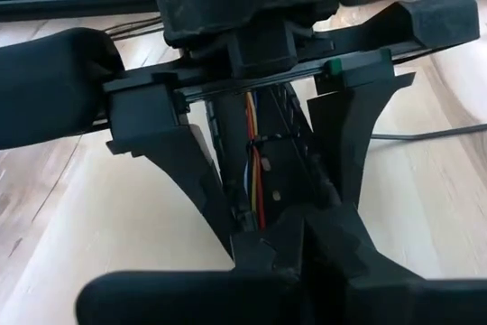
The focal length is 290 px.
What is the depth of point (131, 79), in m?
0.096
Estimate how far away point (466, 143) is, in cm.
16.7
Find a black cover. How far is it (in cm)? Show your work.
Location: (46, 72)
Edges: (37, 40), (60, 136)
Size in pixels = √((60 - 37)² + (136 - 40)²) = 99 px
Real size ≈ 2.9 cm
Distance = focal length · real size / size in pixels = 290 · 2.9 / 99 = 8.5 cm
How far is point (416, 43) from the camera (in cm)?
10.6
